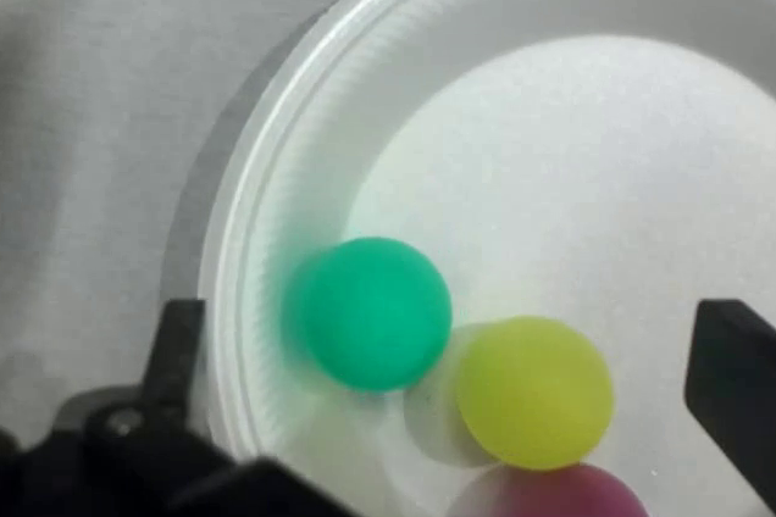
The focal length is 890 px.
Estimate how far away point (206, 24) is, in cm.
25.4
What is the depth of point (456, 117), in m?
0.26
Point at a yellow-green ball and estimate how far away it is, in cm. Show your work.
Pixel: (536, 387)
Opposite edges: (455, 393), (613, 393)
Size in the image = 613 - 455 = 158 px
Actual size ≈ 4.0 cm
Distance from the camera = focal length · actual size / size in the image = 890 · 4.0 / 158 = 22.5 cm
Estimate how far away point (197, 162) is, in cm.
25.6
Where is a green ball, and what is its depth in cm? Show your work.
Pixel: (367, 307)
Opposite edges: (318, 256), (429, 367)
Size in the image = √((429 - 318)² + (367 - 256)²) = 157 px
Actual size ≈ 4.1 cm
Distance from the camera = focal length · actual size / size in the image = 890 · 4.1 / 157 = 23.2 cm
